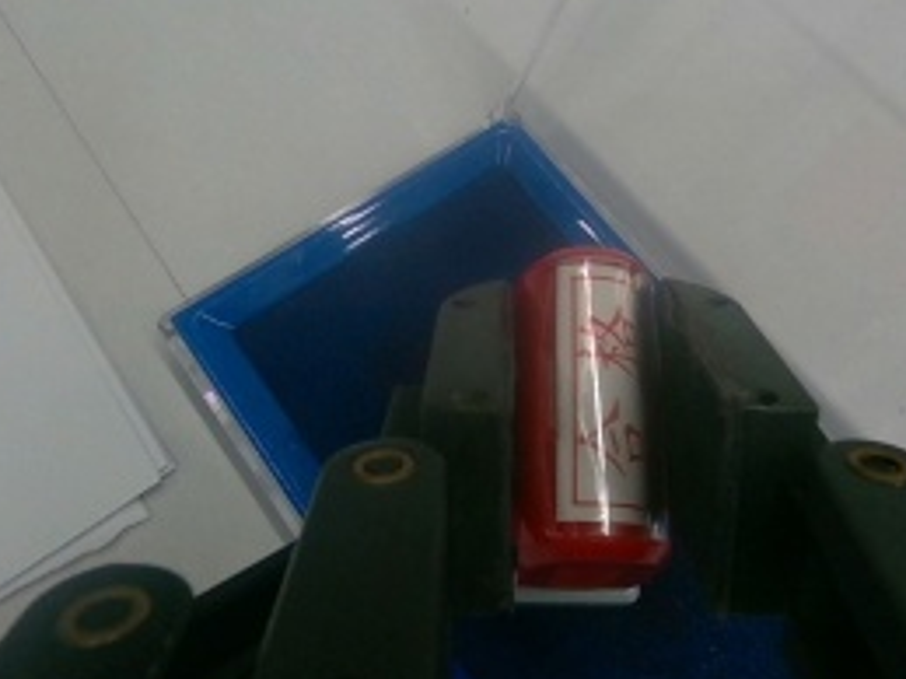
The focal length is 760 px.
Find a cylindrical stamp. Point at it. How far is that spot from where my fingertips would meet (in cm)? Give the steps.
Where the fingertips would meet: at (576, 347), depth ≈ 11.2 cm
Cylindrical stamp: at (592, 537), depth ≈ 8.4 cm
Forward = object depth - fingertip depth = 8.4 - 11.2 = -2.8 cm
Right of the fingertips ≈ 0.0 cm
Down from the fingertips ≈ 1.9 cm
Total distance = sqrt(forward^2 + right^2 + down^2) = sqrt((-2.8)^2 + 0.0^2 + 1.9^2) = 3.4 cm
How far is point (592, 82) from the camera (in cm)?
19.7
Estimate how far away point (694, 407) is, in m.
0.08
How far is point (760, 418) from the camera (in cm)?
7.2
